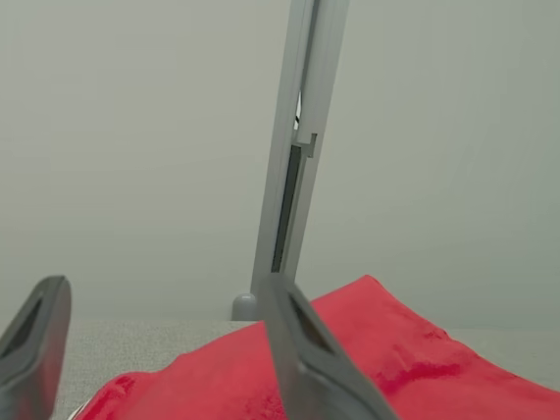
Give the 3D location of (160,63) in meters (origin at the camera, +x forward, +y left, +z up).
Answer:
(0.654, 0.159, 0.200)

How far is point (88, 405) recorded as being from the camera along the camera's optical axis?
0.882 feet

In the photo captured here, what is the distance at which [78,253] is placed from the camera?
0.696m

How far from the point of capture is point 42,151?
64.1 centimetres

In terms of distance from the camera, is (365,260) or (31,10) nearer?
(31,10)

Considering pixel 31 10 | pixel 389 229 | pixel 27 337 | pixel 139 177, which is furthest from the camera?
pixel 389 229

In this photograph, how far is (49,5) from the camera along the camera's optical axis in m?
0.595

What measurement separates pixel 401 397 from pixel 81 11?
0.581 metres

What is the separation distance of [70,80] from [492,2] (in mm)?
584

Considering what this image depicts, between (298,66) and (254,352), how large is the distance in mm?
522

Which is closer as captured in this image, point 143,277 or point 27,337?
point 27,337

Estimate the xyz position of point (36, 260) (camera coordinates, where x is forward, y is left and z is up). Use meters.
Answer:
(0.682, 0.367, -0.075)

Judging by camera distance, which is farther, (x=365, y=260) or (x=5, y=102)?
(x=365, y=260)

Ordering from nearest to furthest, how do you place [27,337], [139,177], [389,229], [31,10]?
1. [27,337]
2. [31,10]
3. [139,177]
4. [389,229]

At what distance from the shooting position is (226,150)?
2.340 feet

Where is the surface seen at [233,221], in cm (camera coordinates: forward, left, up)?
(74.8, 6.8, -1.7)

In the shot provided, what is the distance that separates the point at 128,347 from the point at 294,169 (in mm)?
445

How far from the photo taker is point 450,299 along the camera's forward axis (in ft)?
2.869

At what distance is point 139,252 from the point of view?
2.370 ft

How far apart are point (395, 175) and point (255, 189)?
0.698 ft

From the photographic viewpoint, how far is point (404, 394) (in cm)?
33.8

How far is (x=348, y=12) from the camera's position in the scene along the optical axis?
699 millimetres

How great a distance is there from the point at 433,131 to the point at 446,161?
53mm
